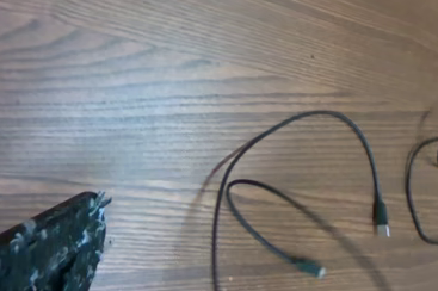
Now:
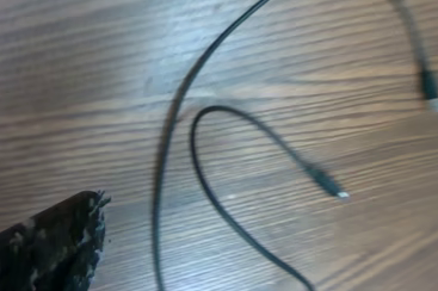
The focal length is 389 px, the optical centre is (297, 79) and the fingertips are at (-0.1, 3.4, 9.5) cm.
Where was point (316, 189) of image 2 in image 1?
[291, 283]
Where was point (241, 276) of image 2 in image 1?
out of view
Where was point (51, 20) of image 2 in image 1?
[146, 115]
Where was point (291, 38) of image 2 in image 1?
[294, 160]
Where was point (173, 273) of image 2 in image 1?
out of view
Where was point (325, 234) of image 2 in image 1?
out of view
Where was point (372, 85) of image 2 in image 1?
[342, 206]
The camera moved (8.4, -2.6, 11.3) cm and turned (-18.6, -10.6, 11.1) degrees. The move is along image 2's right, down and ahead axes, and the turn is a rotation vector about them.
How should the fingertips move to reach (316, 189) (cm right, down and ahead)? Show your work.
In image 1: (291, 283)
Lens distortion: small
Corrected for the turn = (291, 283) rotated by (18.6, 10.6, -11.1) degrees = (385, 135)
Parallax in x = 385 − 316 = 69 px
Pixels from centre = 385 − 297 = 88 px
Depth = (focal length × move right − pixels from centre × move ahead) ÷ parallax = (389 × 8.4 − 88 × 11.3) ÷ 69 = (3267.6 − 994.4) ÷ 69 = 2273.2 ÷ 69 = 32.9 cm
Right of the camera = (x − centre x) × depth ÷ focal length = (316 − 297) × 32.9 ÷ 389 = 1.6 cm
Down from the camera = (y − centre y) × depth ÷ focal length = (189 − 79) × 32.9 ÷ 389 = 9.3 cm
From the fingertips = (right, down, depth) − fingertips = (1.6, 9.3, 32.9) − (-0.1, 3.4, 9.5) = (1.7, 5.9, 23.4) cm
Is that point where the fingertips would close? no
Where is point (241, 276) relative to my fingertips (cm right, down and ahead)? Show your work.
In image 1: out of view, so can't triangulate
Estimated depth ≈ 30.1 cm
Right of the camera ≈ -4.3 cm
Down from the camera ≈ 15.4 cm
From the fingertips = (right, down, depth) − fingertips = (-4.3, 15.4, 30.1) − (-0.1, 3.4, 9.5) = (-4.2, 12.0, 20.6) cm
Is that point where the fingertips would close? no
